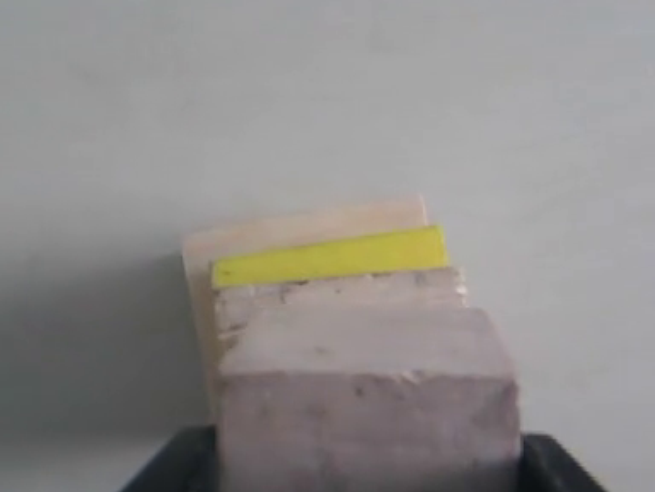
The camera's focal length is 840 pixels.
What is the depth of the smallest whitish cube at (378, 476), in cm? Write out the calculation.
Actual size ~ 3.7 cm
Endpoints: (220, 473), (515, 480)
Size in pixels = sqrt((515 - 220)**2 + (480 - 473)**2) = 295 px
Distance = focal length * actual size / size in pixels = 840 * 3.7 / 295 = 10.5 cm
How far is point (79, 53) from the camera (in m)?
0.343
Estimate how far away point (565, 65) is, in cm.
36.4
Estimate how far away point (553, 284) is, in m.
0.362
